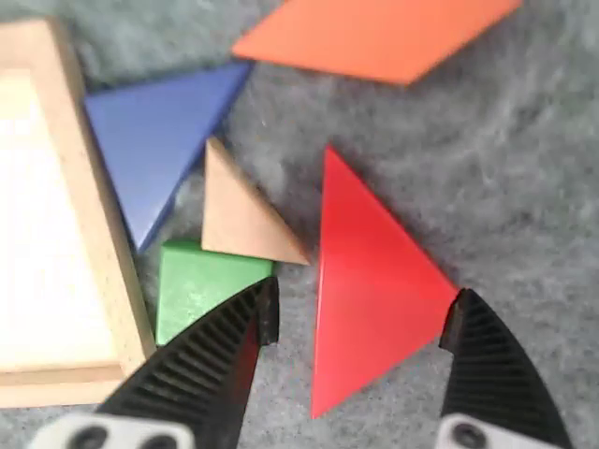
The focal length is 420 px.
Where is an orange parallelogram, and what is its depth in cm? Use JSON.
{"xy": [374, 36], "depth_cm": 11.2}
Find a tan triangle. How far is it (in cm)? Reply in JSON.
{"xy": [239, 215], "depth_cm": 12.9}
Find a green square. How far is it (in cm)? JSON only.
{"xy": [201, 291], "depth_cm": 13.7}
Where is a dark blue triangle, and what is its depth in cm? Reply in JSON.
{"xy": [154, 140], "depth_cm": 12.3}
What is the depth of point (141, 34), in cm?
12.0
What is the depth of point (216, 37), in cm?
11.9
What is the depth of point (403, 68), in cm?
11.4
